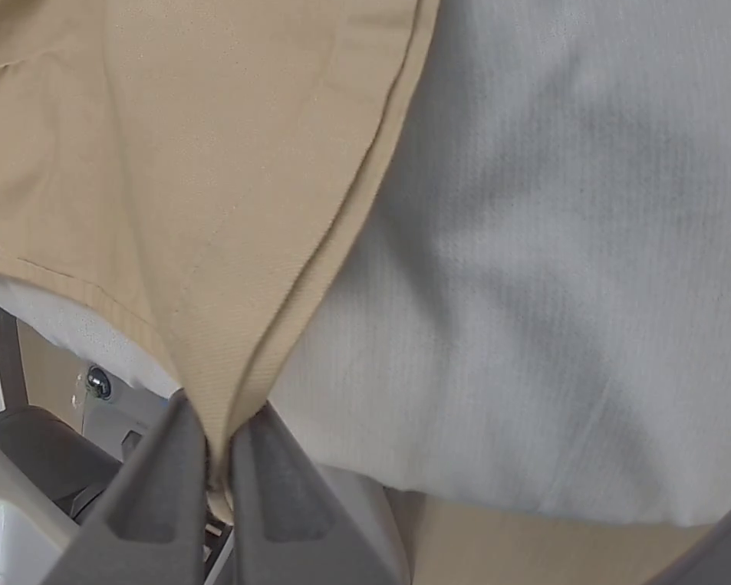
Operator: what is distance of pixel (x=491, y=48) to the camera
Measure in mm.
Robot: about 116 mm
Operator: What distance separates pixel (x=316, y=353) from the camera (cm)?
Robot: about 17.1 cm
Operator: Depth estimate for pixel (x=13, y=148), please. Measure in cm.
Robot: about 17.7 cm
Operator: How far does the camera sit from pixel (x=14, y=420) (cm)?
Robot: about 27.7 cm
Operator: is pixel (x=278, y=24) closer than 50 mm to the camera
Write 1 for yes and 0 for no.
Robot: 0
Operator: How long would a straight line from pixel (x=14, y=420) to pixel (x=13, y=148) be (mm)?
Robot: about 262 mm
